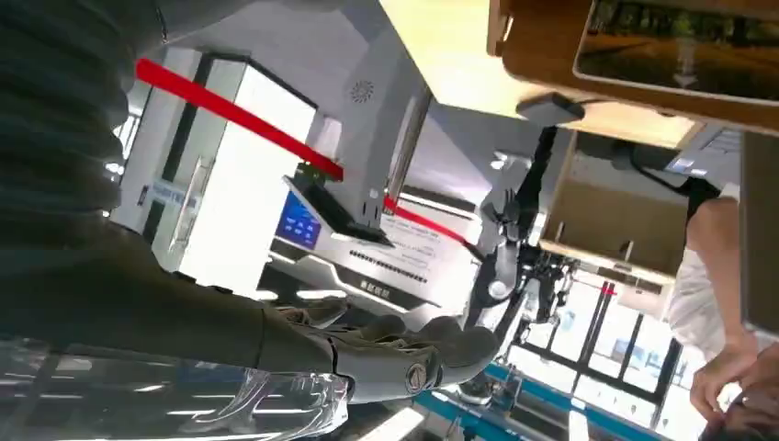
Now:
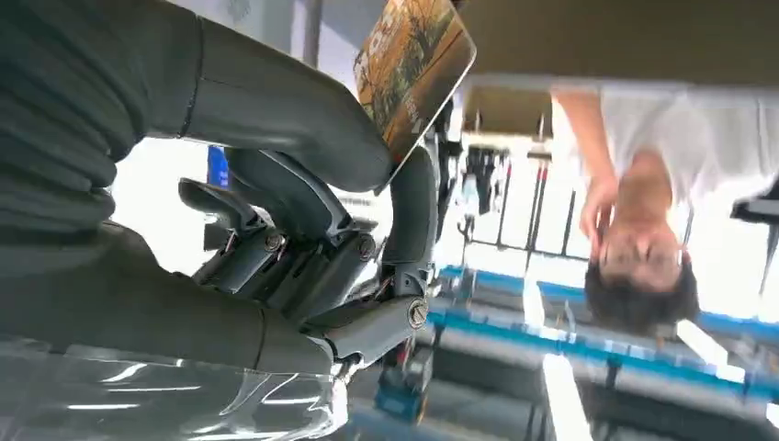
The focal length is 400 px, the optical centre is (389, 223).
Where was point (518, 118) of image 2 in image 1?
[603, 237]
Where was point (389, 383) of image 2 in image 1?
out of view
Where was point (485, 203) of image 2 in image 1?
[545, 310]
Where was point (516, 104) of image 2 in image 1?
[603, 220]
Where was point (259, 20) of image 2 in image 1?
[378, 106]
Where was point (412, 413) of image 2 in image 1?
out of view
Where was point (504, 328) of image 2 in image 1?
out of view
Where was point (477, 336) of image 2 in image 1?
out of view
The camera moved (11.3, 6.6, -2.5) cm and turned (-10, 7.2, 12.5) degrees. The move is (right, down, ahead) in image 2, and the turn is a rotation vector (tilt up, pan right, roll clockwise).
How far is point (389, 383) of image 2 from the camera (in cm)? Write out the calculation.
Match in image 1: out of view, so can't triangulate
Estimated depth ≈ 235.1 cm
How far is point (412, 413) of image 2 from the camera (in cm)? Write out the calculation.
Match in image 1: out of view, so can't triangulate
Estimated depth ≈ 225.0 cm
